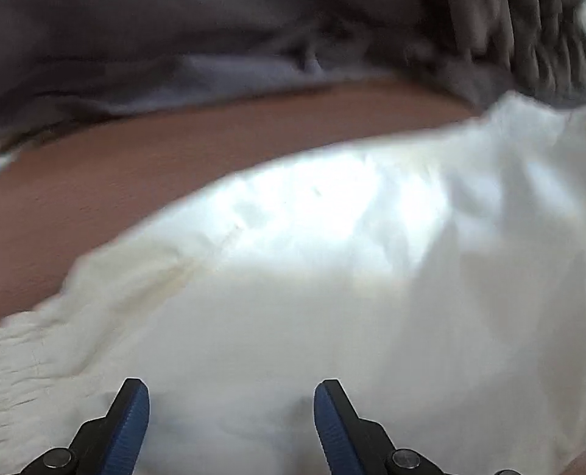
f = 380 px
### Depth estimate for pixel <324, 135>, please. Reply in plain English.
The range from the camera to pixel <324, 135> is 27.8 cm.

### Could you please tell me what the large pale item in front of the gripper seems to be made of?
It seems to be made of soft fabric.

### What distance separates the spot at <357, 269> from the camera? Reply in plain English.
The image puts the spot at <357, 269> at a depth of 17.5 cm.

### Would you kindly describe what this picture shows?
A rumpled white or cream cloth lies on a brown surface in front of two dark gripper fingers, with dark grey fabric in the background.

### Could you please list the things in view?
White cloth, brown surface, dark grey fabric, gripper fingers

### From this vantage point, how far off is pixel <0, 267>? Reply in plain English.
From the viewpoint of this photo, pixel <0, 267> is 18.9 cm away.

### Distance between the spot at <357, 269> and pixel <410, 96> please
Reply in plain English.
The straight-line distance between the spot at <357, 269> and pixel <410, 96> is 24.0 cm.

